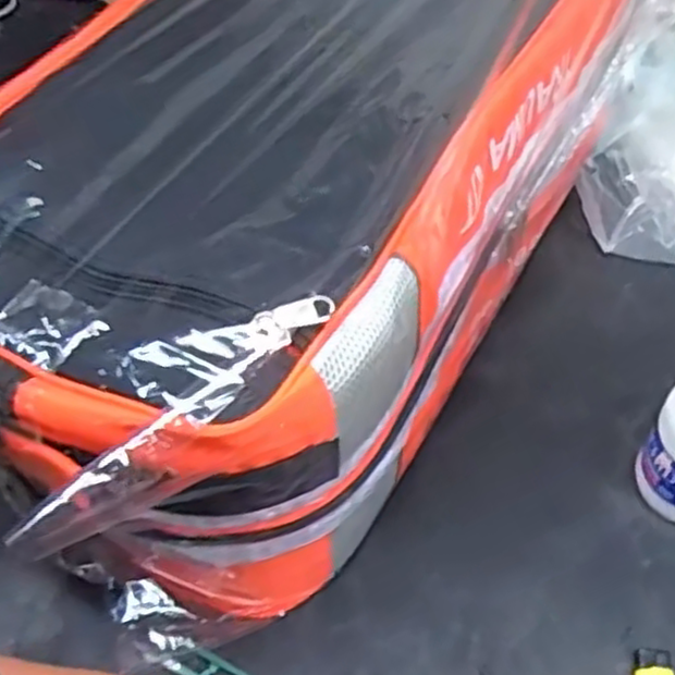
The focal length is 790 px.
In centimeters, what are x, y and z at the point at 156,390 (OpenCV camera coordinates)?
(-8.1, 2.5, 36.0)

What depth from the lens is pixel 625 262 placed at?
28.47 inches

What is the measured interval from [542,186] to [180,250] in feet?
1.090

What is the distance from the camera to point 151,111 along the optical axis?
50.2cm

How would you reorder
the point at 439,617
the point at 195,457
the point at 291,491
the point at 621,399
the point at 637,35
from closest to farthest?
the point at 195,457 < the point at 291,491 < the point at 439,617 < the point at 621,399 < the point at 637,35

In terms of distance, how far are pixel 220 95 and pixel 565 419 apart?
348 mm

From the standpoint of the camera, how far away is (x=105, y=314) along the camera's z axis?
0.402 m

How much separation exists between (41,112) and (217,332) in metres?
0.218

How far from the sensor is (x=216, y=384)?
0.352 meters

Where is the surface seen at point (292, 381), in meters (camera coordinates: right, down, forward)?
(-0.021, 0.021, 0.364)

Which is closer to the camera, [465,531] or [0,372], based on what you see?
[0,372]

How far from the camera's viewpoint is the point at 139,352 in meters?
0.376

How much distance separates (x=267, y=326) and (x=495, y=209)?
0.248 meters

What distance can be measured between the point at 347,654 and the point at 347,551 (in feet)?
0.230

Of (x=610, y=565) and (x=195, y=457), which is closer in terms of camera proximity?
(x=195, y=457)

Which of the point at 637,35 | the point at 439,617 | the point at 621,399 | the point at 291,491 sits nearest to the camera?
the point at 291,491

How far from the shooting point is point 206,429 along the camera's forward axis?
349mm

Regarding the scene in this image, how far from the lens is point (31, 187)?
46.0 centimetres

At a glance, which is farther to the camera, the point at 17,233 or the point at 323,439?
the point at 17,233

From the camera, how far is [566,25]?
23.17 inches

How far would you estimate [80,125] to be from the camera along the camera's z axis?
49.5 cm

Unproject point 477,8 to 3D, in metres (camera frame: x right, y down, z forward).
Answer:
(0.092, -0.210, 0.546)

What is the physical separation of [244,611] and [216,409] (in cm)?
21.1
